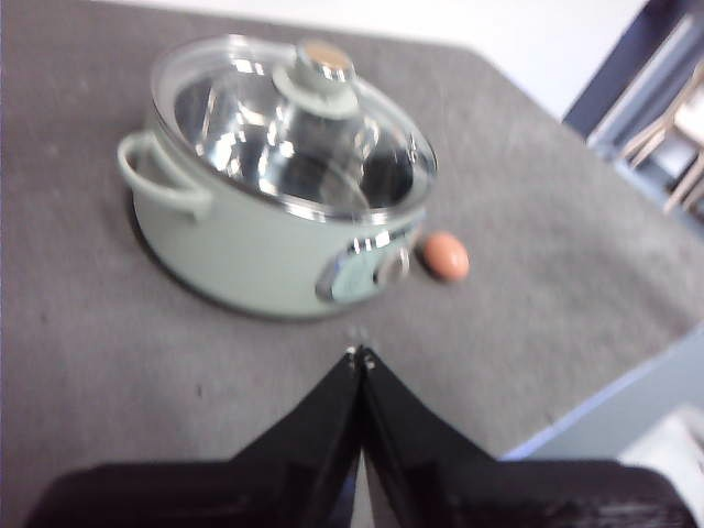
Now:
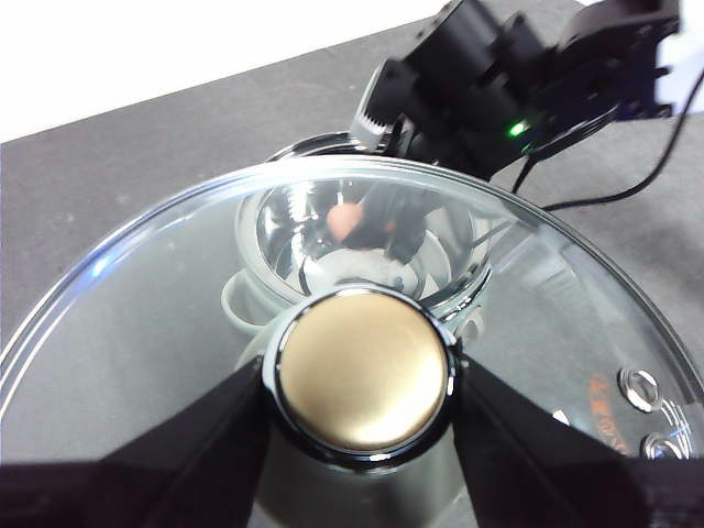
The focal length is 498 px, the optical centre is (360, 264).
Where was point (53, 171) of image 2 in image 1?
out of view
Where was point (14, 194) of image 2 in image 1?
out of view
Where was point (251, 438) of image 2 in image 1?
on the gripper
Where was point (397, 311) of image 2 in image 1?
moved
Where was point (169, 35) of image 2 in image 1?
out of view
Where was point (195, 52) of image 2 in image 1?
out of view
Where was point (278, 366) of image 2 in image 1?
moved
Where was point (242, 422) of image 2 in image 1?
on the gripper
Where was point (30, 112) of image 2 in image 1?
out of view
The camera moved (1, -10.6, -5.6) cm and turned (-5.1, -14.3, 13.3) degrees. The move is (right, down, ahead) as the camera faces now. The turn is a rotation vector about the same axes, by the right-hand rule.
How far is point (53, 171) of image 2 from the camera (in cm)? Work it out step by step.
In image 1: out of view, so can't triangulate
Estimated depth ≈ 67.6 cm
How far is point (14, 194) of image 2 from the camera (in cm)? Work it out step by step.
In image 1: out of view, so can't triangulate
Estimated depth ≈ 64.8 cm
